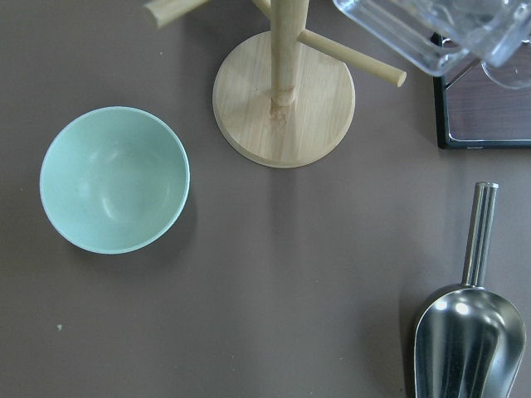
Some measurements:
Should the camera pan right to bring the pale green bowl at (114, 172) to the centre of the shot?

No.

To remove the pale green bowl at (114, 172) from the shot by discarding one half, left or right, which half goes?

Left.

